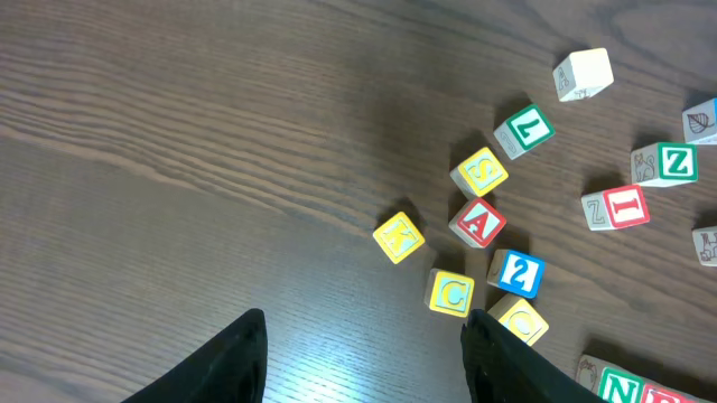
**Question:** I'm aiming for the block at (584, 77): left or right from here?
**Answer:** right

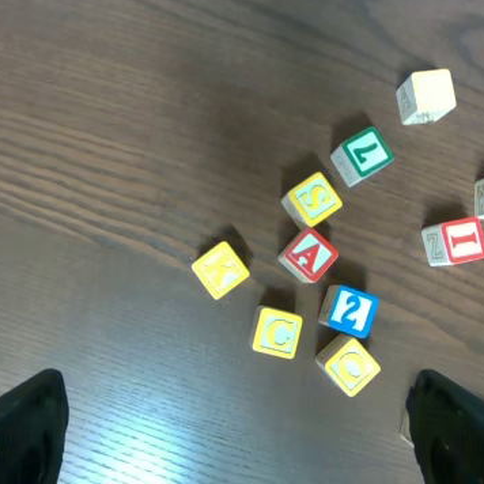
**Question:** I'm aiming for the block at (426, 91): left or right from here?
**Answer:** right

